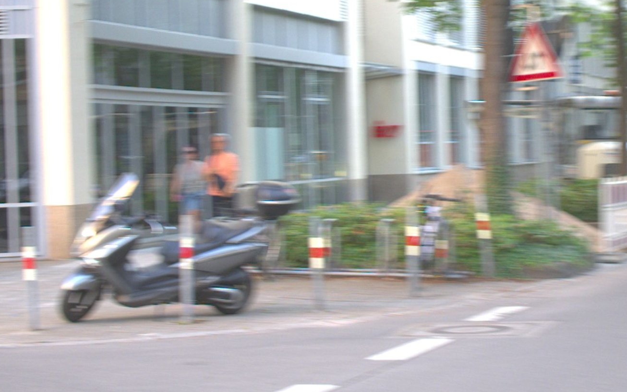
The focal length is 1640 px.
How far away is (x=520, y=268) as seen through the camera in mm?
19161

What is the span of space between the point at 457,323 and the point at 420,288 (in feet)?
11.8

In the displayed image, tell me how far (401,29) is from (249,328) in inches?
954

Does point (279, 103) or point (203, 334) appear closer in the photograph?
point (203, 334)

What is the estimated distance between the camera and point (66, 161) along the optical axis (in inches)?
880

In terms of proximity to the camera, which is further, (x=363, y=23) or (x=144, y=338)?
(x=363, y=23)

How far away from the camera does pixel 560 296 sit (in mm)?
16933

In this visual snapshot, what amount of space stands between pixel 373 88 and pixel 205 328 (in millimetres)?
20165

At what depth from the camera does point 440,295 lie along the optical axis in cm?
1731

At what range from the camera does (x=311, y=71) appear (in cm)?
3416

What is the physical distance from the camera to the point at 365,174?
34.3m

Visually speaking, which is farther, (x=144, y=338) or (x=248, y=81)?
(x=248, y=81)

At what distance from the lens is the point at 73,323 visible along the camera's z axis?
15.5 m

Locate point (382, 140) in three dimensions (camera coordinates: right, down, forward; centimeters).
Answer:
(163, -128, 3863)

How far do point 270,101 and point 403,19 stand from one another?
380 inches

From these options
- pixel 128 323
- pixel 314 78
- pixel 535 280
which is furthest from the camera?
pixel 314 78

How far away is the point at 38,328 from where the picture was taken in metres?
15.0

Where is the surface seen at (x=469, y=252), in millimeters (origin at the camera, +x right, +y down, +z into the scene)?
(1845, 663, 19437)

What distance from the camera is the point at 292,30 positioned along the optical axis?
30.8 meters

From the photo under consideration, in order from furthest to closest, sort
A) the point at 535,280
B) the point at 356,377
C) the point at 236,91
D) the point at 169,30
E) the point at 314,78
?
the point at 314,78 → the point at 236,91 → the point at 169,30 → the point at 535,280 → the point at 356,377

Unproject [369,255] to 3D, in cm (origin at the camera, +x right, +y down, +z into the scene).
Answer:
(68, 72, 2003)

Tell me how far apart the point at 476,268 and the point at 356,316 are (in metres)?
4.18

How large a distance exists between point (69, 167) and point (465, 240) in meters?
6.01
